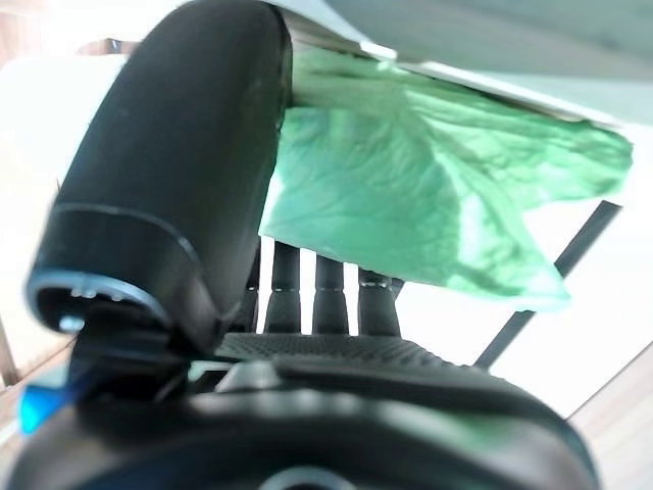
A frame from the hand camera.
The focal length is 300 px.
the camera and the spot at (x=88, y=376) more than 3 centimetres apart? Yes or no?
Yes.
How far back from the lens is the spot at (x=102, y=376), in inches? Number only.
1.9
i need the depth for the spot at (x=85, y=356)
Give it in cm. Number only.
4.9
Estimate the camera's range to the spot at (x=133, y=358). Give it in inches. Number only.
2.0
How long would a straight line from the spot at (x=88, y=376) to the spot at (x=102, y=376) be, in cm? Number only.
0.2
